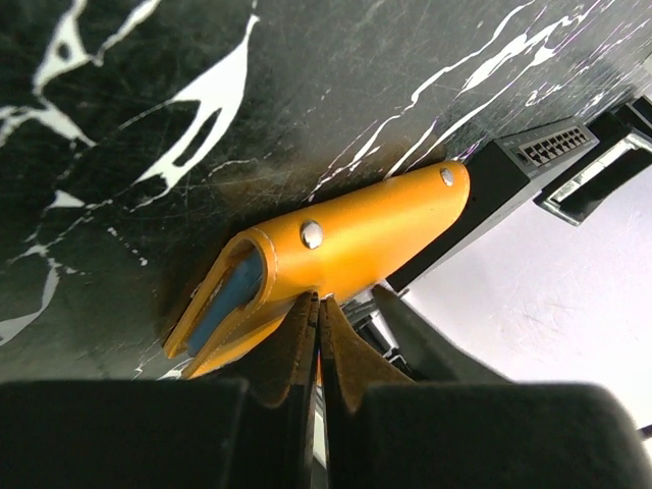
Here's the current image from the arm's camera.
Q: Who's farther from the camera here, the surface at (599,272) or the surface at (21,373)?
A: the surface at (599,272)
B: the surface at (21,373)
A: A
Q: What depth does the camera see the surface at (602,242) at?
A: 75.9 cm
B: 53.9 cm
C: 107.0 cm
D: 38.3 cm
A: A
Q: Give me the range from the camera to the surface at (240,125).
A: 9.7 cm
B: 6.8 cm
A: B
